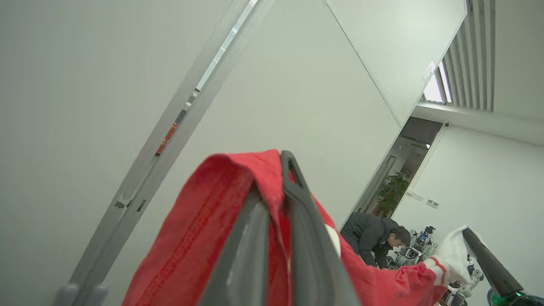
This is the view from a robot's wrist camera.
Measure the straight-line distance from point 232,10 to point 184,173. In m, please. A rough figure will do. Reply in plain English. Best guess: 0.43 m.
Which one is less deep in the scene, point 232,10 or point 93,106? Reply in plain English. point 93,106
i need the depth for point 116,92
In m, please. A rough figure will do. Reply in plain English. About 0.42 m.
